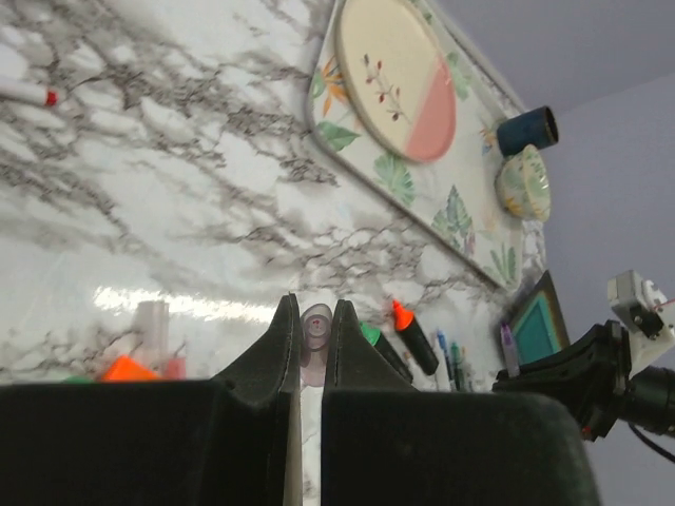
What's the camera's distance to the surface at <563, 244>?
80.6cm.
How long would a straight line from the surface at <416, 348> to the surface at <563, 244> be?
53.5cm.
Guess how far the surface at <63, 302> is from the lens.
22.5cm.
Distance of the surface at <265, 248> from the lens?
32.6cm.
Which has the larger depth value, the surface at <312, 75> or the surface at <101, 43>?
The surface at <312, 75>.
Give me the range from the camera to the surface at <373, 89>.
44.0cm.
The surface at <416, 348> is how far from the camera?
42.8cm.
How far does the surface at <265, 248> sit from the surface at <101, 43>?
17.2cm.
